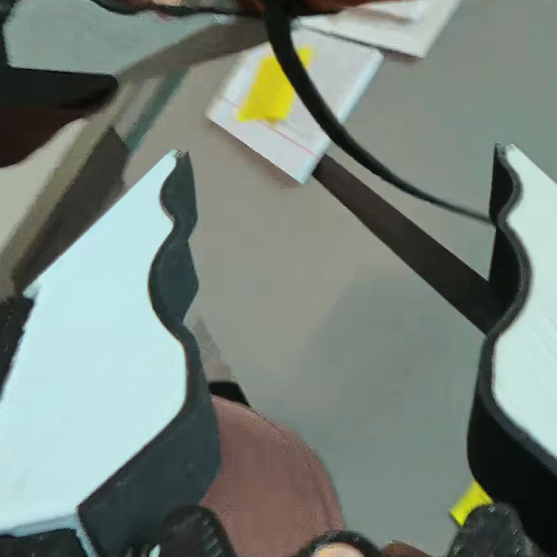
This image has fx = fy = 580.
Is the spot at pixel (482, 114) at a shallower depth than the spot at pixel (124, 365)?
nope

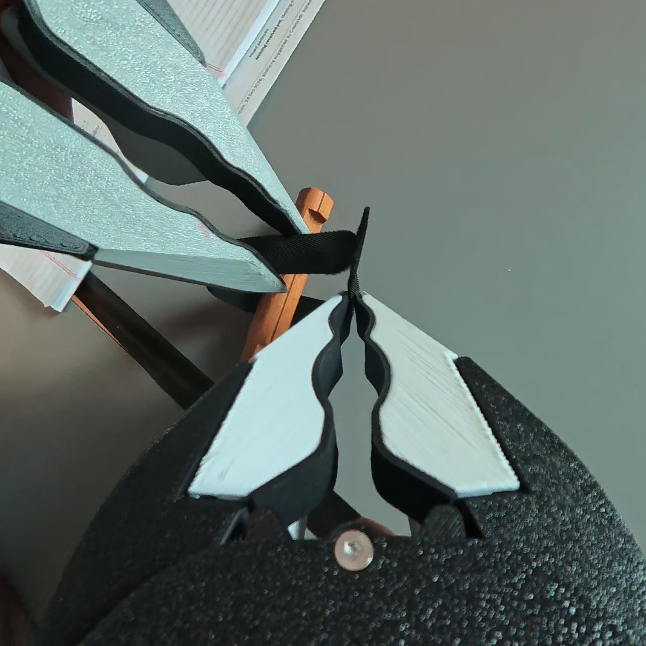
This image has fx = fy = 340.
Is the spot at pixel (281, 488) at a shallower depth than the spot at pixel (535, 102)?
yep

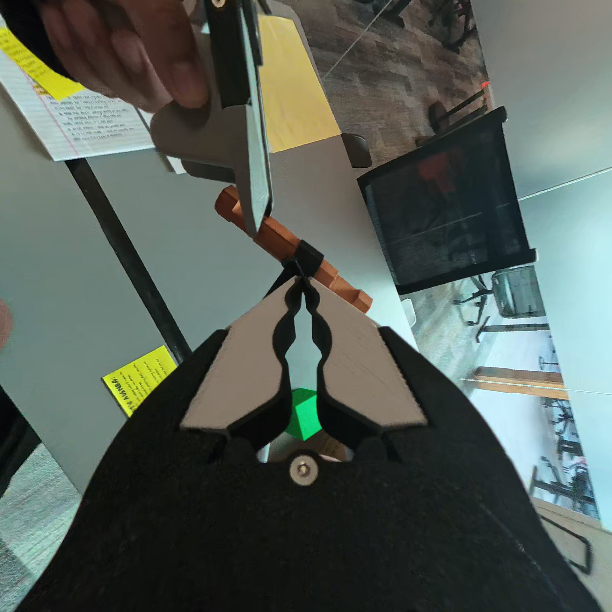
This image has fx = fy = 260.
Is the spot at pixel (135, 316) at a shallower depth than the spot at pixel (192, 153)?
nope

